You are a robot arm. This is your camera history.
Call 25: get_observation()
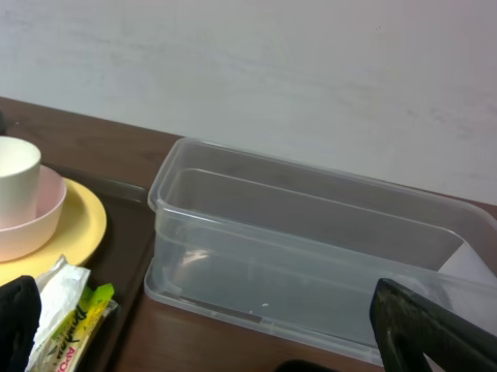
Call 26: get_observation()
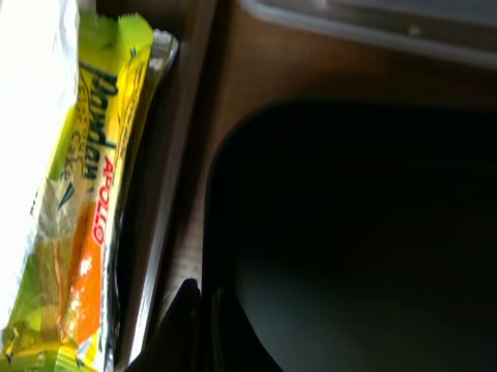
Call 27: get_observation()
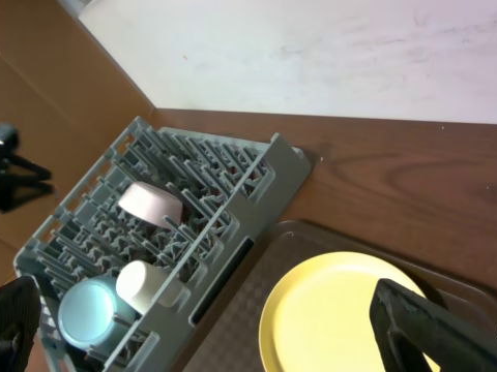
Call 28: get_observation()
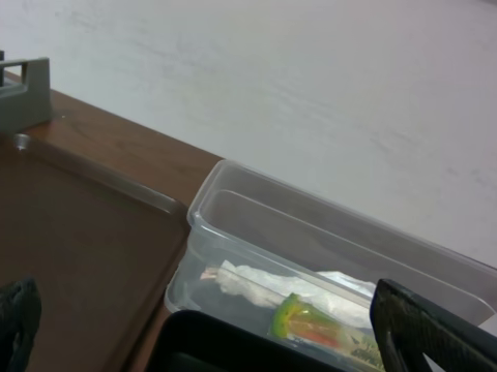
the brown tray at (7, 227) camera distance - 321 mm.
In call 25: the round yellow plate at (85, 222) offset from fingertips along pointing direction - 231 mm.
